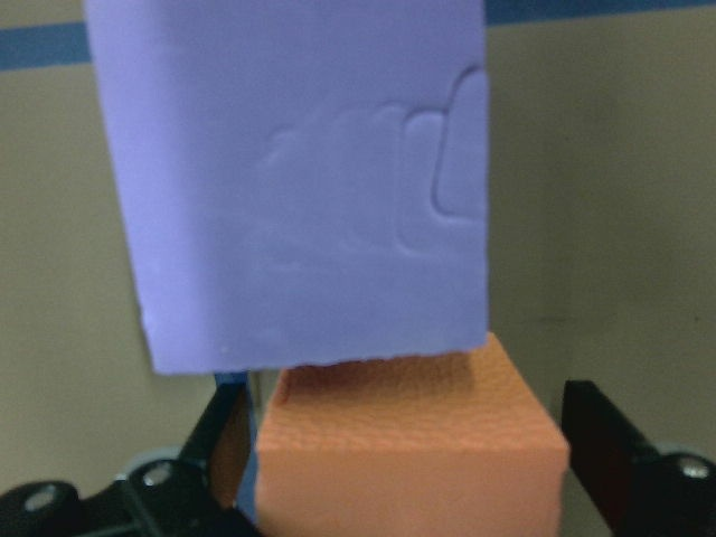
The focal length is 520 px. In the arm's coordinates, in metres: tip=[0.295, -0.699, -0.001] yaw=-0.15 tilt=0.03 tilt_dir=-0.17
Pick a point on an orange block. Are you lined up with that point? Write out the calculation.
Orange block: pixel (408, 446)
Going straight down, the gripper lands at: (405, 393)
Gap right in the picture: about -0.003 m
Gap up in the picture: about 0.018 m (measured in the arm's xy plane; from this camera angle, the point appears below the landing spot)
Picture right, in the arm's axes = (cos(yaw), sin(yaw)) = (cos(-0.15), sin(-0.15)) = (0.989, -0.149)
Picture up, in the arm's axes = (-sin(yaw), cos(yaw)) = (0.149, 0.989)
Move = gap right * picture right + gap up * picture up = -0.003 * (0.989, -0.149) + 0.018 * (0.149, 0.989) = (0.000, 0.018) m
Target = tip + move = (0.295, -0.699) + (0.000, 0.018) = (0.295, -0.681) m
Distance to move = sqrt(0.000^2 + 0.018^2) = 0.018 m
Lined up (within 0.02 m)? 0.018 < 0.02, so yes
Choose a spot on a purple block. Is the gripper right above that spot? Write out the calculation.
Purple block: pixel (302, 179)
Going straight down, the gripper lands at: (405, 393)
Gap right in the picture: about -0.020 m
Gap up in the picture: about 0.068 m
Picture right, in the arm's axes = (cos(yaw), sin(yaw)) = (cos(-0.15), sin(-0.15)) = (0.989, -0.149)
Picture up, in the arm's axes = (-sin(yaw), cos(yaw)) = (0.149, 0.989)
Move = gap right * picture right + gap up * picture up = -0.020 * (0.989, -0.149) + 0.068 * (0.149, 0.989) = (-0.010, 0.070) m
Target = tip + move = (0.295, -0.699) + (-0.010, 0.070) = (0.285, -0.629) m
Distance to move = sqrt((-0.010)^2 + 0.070^2) = 0.071 m
Lined up (within 0.02 m)? 0.071 >= 0.02, so no
